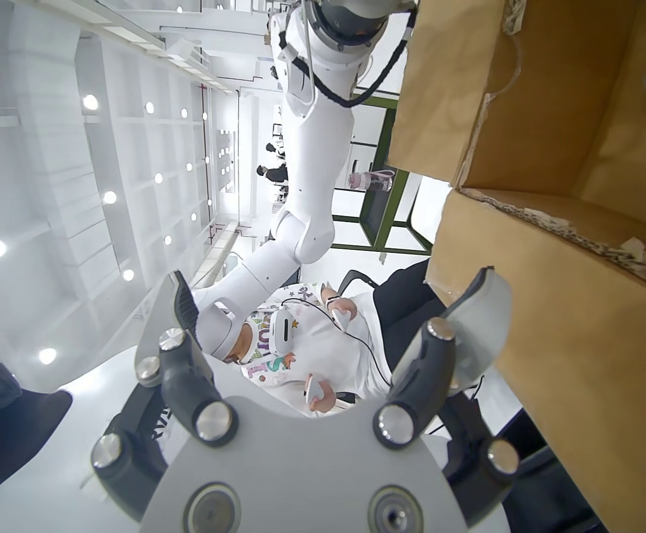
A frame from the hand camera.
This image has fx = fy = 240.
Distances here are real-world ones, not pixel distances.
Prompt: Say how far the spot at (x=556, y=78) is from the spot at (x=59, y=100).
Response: 552 cm

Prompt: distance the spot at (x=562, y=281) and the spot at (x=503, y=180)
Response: 18 cm

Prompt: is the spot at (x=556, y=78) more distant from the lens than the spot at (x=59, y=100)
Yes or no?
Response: no

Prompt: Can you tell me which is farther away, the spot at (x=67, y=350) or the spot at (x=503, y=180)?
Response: the spot at (x=67, y=350)

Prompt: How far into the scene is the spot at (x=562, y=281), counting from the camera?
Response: 14 cm

